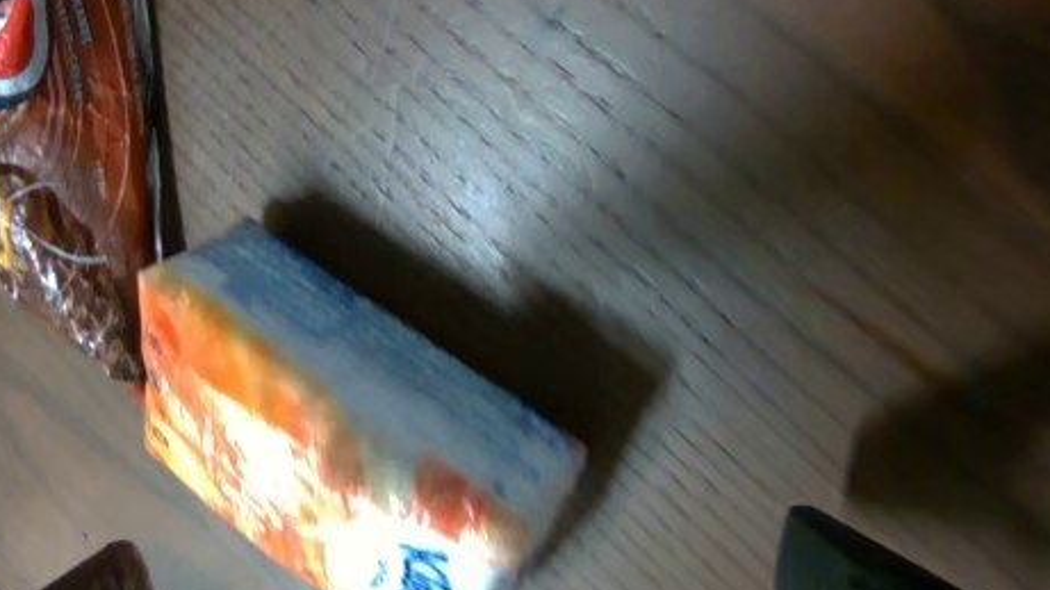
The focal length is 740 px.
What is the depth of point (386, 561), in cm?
11.4
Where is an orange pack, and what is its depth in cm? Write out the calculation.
Location: (388, 472)
Opposite edges: (142, 307), (520, 565)
Apparent size = sqrt((520 - 142)^2 + (565 - 307)^2) = 458 px
Physical size ≈ 7.3 cm
Depth = focal length * physical size / apparent size = 740 * 7.3 / 458 = 11.8 cm
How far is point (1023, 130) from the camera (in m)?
0.07
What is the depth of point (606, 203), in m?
0.10
